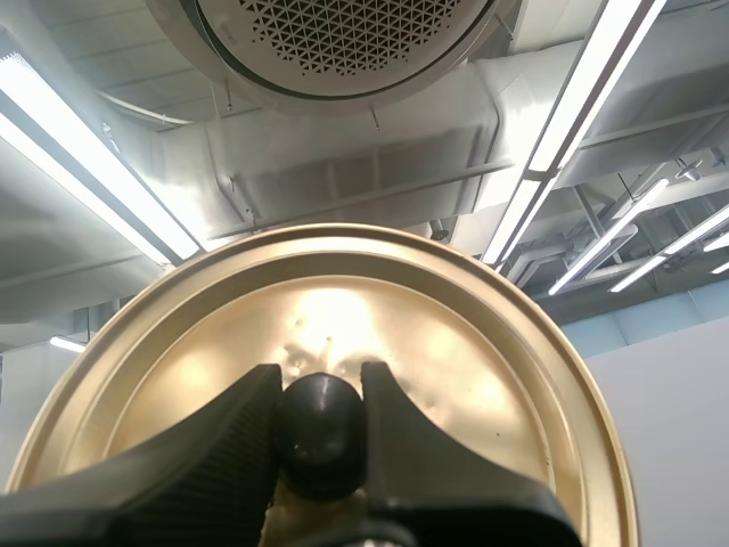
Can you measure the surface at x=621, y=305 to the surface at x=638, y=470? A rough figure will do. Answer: 5.3 m
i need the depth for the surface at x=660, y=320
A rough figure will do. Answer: 5.1 m
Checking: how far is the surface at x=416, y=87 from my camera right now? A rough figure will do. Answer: 1.6 m
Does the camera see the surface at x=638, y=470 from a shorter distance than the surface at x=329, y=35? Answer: Yes
